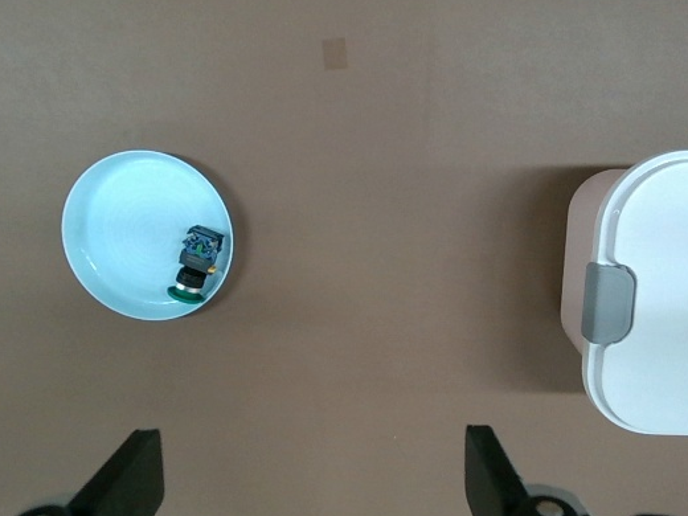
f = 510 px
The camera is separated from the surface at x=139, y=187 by 55.4 centimetres.
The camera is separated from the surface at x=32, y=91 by 53.9 centimetres.
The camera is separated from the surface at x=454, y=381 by 59.2 centimetres.
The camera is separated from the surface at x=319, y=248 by 56.4 centimetres.
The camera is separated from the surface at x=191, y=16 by 51.4 centimetres.
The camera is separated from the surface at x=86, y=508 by 11.6 centimetres.
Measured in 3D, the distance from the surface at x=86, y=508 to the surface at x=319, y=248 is 45.4 centimetres.
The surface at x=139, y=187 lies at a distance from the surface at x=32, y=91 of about 14.9 centimetres.
